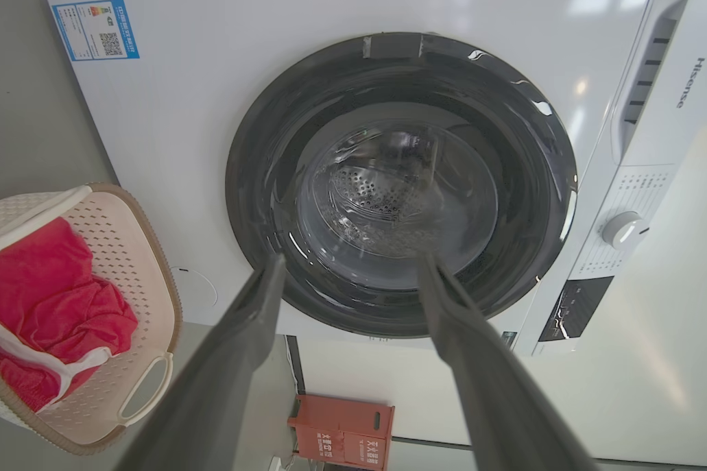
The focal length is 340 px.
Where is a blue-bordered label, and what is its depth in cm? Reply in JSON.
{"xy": [92, 20], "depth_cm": 43.0}
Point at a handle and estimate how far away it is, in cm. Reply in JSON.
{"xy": [126, 420], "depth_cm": 44.6}
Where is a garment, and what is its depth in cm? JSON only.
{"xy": [53, 315], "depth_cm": 43.1}
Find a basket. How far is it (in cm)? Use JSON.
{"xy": [84, 421], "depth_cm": 43.0}
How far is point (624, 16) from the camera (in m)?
0.38
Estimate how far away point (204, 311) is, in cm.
72.9
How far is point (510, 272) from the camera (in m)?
0.55
